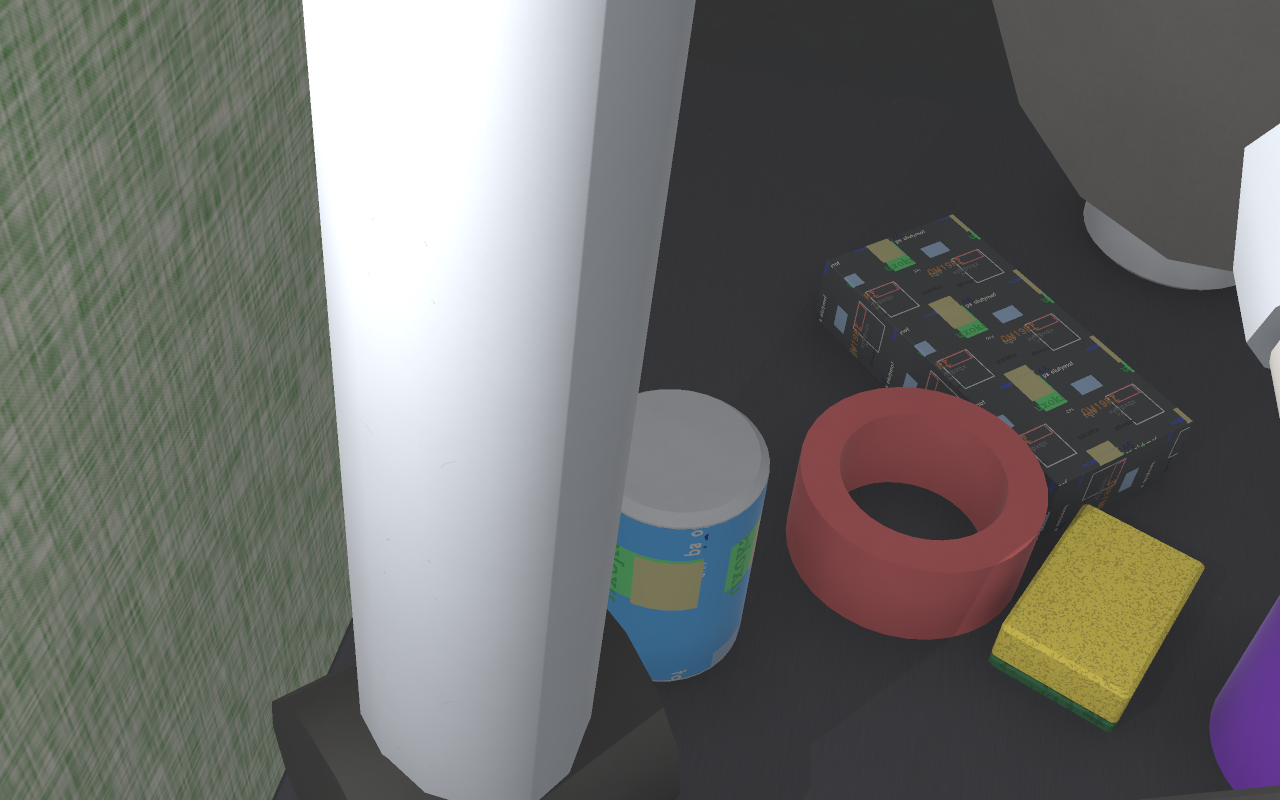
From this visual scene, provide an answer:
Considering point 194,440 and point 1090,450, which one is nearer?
point 1090,450

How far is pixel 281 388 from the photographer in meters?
1.001

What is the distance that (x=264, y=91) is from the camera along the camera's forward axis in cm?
87.2

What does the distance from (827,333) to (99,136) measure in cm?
38.0

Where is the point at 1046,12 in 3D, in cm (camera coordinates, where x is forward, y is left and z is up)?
(25.8, -7.1, 6.8)

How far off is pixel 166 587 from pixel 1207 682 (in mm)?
577

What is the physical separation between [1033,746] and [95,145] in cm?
50.2

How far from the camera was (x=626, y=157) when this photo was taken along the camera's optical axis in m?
0.267

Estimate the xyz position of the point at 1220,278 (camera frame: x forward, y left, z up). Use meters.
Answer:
(0.832, -0.328, 0.069)

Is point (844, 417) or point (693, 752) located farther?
point (844, 417)

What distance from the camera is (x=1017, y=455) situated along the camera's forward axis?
672mm

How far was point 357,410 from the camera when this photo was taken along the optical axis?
0.321 m

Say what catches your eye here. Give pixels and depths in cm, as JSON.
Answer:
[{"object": "box", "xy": [1002, 360], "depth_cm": 72.8}]

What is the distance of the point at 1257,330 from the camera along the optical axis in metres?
0.235

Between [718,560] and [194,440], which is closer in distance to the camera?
[718,560]

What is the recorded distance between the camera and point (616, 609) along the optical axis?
599mm

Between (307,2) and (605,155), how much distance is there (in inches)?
2.29

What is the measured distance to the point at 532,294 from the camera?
28.0cm
